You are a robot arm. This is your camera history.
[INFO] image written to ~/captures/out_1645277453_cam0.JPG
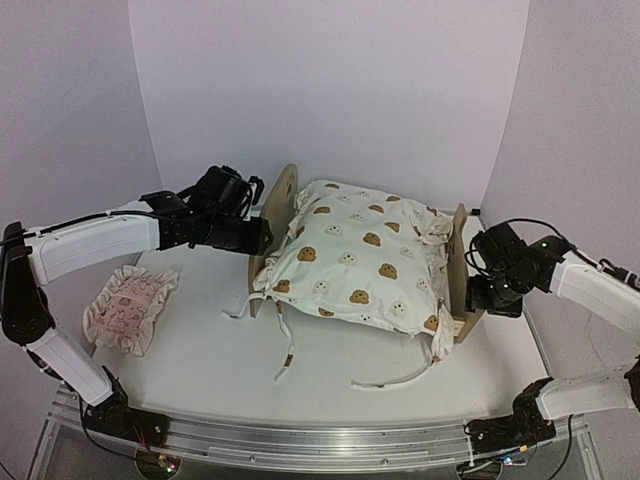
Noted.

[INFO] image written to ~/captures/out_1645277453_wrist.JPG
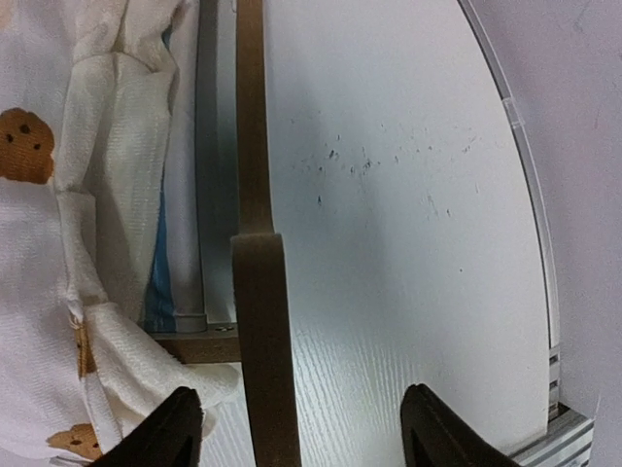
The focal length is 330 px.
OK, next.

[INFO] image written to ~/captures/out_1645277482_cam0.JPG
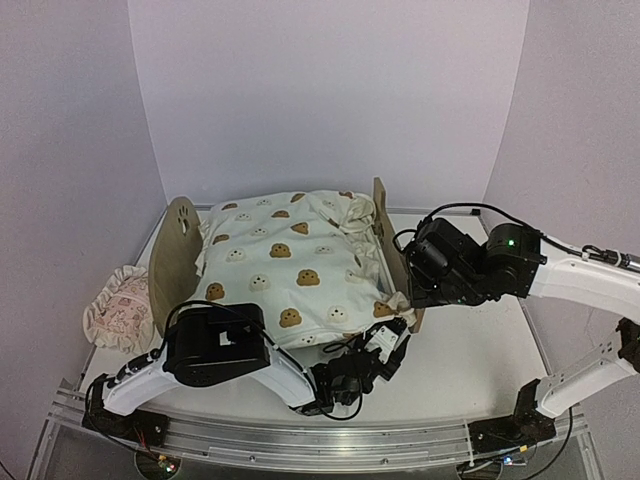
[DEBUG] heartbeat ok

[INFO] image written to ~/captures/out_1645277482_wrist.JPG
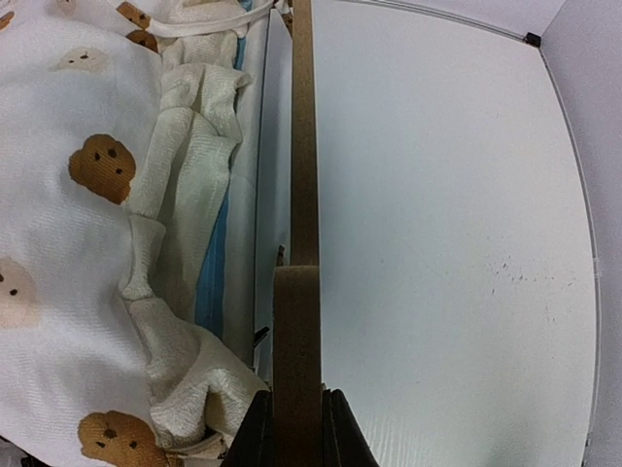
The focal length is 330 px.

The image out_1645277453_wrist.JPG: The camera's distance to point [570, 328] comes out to 230 mm.
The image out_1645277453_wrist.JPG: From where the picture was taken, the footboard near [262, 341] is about 108 mm away.
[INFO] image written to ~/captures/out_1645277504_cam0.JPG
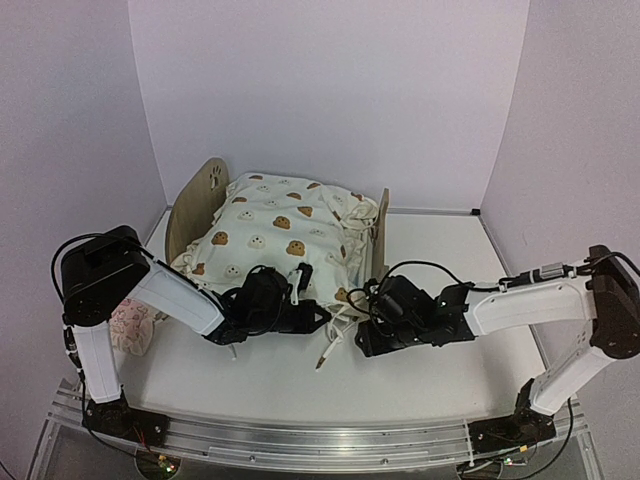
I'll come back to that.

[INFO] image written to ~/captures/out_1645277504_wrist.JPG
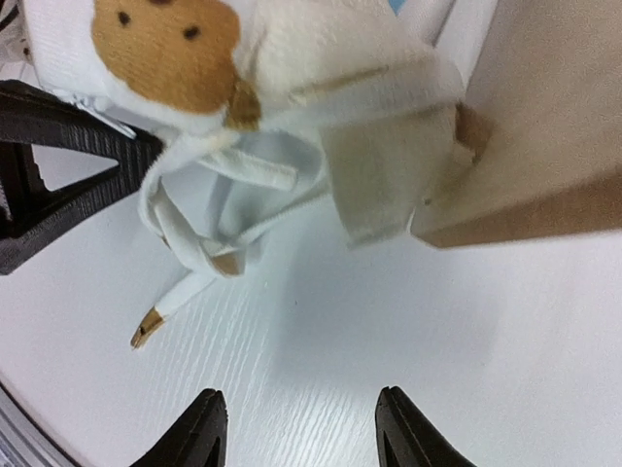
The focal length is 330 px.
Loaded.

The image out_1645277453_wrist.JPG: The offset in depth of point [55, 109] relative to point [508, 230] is -68 mm.
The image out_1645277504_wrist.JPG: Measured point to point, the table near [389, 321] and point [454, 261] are 42 mm apart.
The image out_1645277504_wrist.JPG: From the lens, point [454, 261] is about 148 mm away.
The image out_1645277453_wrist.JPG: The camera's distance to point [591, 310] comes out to 204 mm.
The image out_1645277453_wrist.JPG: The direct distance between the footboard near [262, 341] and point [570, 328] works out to 288 mm.
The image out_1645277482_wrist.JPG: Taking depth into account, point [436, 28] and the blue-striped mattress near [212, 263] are 499 mm apart.
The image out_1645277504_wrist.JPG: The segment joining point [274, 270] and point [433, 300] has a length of 79 mm.
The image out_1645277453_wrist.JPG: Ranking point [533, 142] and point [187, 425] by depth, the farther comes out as point [533, 142].
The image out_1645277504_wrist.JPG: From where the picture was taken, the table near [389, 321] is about 150 mm away.
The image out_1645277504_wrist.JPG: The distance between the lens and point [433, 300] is 148 mm.
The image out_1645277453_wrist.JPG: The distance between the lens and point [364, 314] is 225 mm.
